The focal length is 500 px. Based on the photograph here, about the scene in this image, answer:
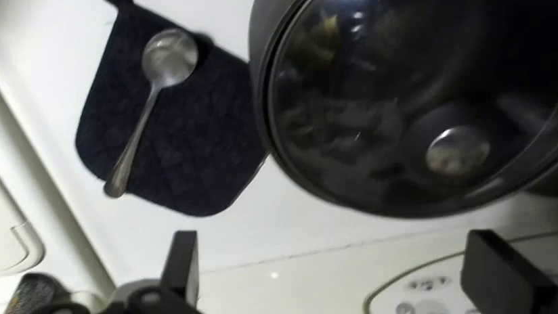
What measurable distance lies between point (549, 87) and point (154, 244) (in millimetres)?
373

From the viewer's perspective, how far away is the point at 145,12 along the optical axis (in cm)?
36.3

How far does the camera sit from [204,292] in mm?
524

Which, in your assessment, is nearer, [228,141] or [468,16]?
[468,16]

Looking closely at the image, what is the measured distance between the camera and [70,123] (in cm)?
41.4

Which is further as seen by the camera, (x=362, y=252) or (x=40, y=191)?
(x=362, y=252)

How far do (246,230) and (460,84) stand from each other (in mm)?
271

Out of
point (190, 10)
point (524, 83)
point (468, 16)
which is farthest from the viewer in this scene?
point (190, 10)

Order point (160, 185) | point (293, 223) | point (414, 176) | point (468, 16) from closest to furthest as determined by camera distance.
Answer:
point (468, 16), point (414, 176), point (160, 185), point (293, 223)

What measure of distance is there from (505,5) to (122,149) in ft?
0.99

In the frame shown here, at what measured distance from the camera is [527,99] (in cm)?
30.9

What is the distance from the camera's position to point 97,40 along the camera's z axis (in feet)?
1.23

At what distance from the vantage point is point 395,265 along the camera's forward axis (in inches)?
20.69

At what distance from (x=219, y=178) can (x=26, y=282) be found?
24.7 cm

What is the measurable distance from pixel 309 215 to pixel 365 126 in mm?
201

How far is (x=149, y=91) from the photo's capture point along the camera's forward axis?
1.296 feet

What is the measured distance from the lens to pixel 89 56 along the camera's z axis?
0.38m

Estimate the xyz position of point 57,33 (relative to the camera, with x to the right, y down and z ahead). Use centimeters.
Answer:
(-16.7, -9.3, 36.9)

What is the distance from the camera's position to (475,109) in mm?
308

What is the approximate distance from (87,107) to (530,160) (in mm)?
328

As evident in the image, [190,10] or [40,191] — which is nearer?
[190,10]

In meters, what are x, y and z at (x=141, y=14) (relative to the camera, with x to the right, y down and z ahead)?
(-0.101, -0.104, 0.363)

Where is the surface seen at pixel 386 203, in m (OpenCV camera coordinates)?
(0.074, 0.032, 0.349)
